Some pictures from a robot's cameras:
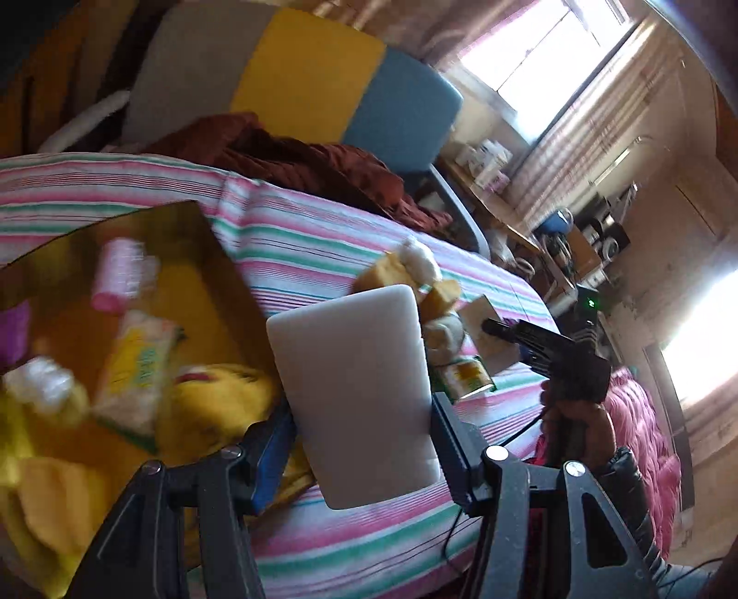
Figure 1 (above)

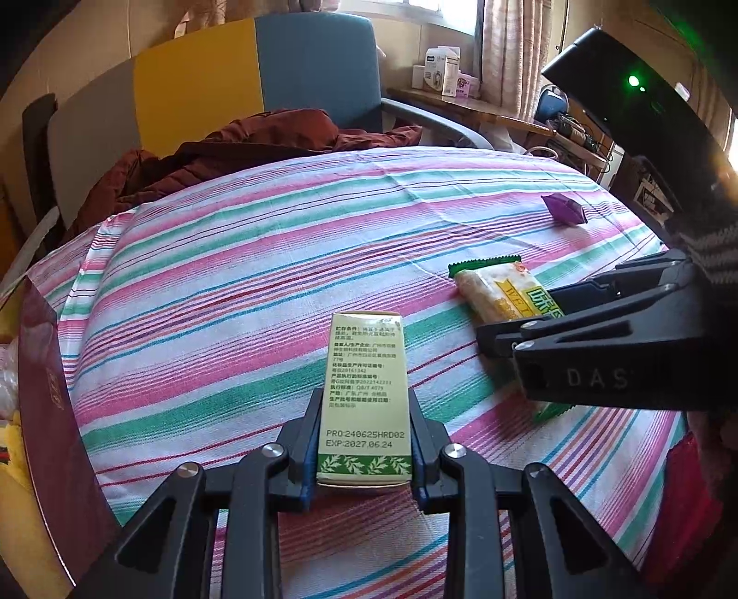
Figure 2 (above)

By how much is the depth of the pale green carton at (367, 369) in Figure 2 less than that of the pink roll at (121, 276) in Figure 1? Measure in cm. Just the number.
7.4
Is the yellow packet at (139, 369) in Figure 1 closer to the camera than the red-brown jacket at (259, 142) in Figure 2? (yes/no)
Yes
